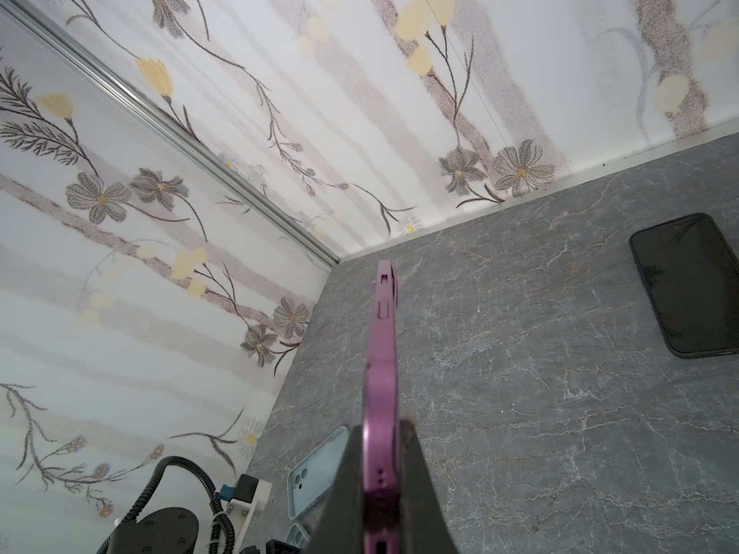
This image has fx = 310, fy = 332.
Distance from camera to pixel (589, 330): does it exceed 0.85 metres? No.
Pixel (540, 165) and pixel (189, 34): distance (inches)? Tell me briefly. Straight-line distance, pixel (540, 165) to pixel (189, 34): 25.7 inches.
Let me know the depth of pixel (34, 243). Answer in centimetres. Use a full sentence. The estimated depth of pixel (34, 243) from the camera is 58.3 centimetres.
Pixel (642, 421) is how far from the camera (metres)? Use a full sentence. Pixel (642, 421) lies at roughly 0.290 metres from the camera.
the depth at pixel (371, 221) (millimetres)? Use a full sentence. The range from the camera to pixel (371, 221) is 804 millimetres.
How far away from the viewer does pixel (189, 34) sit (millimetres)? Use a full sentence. Relative to the camera, pixel (189, 34) sits at a depth of 552 millimetres.
